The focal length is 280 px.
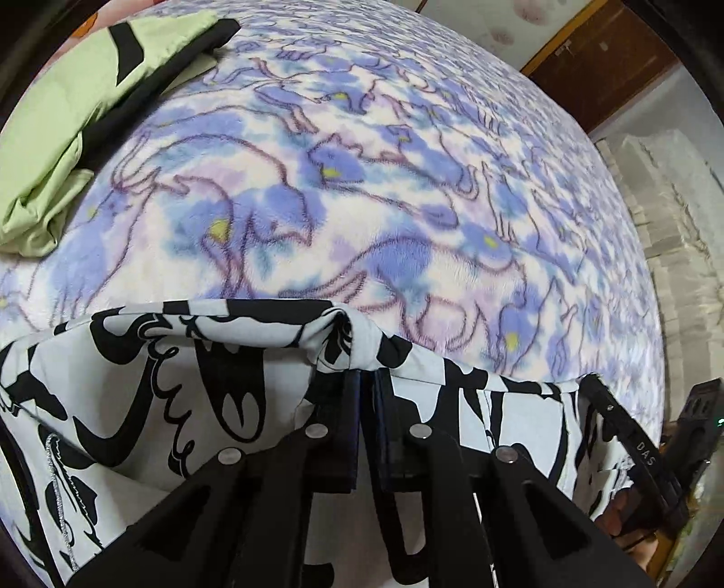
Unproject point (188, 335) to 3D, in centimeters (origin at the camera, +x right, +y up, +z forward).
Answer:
(-6.8, -1.2, 9.4)

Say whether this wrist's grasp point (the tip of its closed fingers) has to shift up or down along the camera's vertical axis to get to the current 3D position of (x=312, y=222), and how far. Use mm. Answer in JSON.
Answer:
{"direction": "up", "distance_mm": 77}

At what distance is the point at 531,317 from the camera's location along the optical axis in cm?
17.0

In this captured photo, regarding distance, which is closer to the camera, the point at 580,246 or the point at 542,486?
the point at 542,486

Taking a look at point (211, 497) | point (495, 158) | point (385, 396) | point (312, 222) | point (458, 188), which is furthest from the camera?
point (495, 158)

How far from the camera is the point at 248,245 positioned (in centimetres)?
12.4

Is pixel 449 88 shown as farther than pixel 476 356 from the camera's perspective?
Yes

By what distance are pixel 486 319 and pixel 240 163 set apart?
0.558 feet

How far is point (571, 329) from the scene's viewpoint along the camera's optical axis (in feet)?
0.60

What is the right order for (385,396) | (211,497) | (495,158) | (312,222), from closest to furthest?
1. (211,497)
2. (385,396)
3. (312,222)
4. (495,158)

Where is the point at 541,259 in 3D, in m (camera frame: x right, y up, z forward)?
(0.151, 0.039, 0.195)

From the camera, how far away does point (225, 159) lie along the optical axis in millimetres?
131

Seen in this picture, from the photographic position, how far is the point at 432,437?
0.07 metres

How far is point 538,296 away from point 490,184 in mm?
104

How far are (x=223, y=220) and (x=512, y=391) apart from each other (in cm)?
18.7

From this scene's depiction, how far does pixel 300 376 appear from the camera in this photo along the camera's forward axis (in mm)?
118

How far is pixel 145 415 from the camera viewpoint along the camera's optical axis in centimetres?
8.5

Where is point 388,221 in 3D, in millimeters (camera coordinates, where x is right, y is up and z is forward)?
(16, 48, 152)

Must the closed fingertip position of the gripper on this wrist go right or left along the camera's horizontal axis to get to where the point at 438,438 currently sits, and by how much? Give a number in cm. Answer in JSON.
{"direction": "right", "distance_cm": 2.3}

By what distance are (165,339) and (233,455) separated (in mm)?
63

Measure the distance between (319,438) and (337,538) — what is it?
6.8 cm

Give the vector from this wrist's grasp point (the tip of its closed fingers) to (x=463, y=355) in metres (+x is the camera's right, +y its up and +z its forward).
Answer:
(0.057, 0.008, 0.014)

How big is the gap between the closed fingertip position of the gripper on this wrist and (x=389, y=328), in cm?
2.8

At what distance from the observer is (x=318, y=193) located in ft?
0.47

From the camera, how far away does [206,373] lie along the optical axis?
4.02 inches

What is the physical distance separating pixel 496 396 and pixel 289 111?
0.23 meters

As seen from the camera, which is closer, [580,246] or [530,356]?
[530,356]
